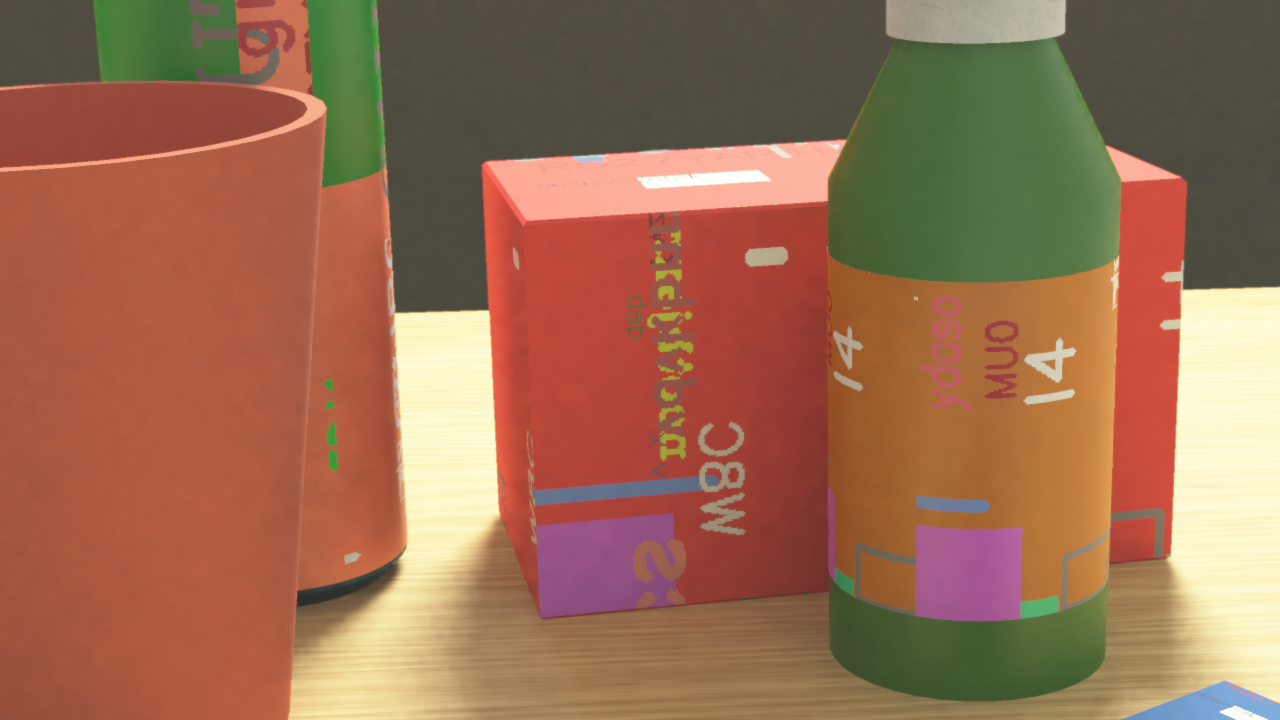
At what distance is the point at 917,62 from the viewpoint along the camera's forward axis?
360 millimetres

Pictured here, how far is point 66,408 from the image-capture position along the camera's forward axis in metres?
0.318

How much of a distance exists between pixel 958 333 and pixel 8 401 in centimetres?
15.1

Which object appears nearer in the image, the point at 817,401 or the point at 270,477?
the point at 270,477

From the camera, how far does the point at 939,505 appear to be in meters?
0.366

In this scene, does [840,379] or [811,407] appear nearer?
[840,379]

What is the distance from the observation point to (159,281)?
0.317 meters

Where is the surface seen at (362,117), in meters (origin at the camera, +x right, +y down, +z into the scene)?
(-0.053, -0.046, 0.409)

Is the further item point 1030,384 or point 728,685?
point 728,685

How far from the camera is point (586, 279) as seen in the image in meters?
0.398

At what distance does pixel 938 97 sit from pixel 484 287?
52.7 centimetres

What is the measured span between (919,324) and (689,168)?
9.4 cm

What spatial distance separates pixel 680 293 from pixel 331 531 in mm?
83

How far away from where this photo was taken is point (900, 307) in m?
0.360

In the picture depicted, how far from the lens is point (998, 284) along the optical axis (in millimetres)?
354

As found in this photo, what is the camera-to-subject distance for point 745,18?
0.843 meters

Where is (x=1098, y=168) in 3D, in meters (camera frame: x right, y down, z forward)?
(0.076, -0.032, 0.360)
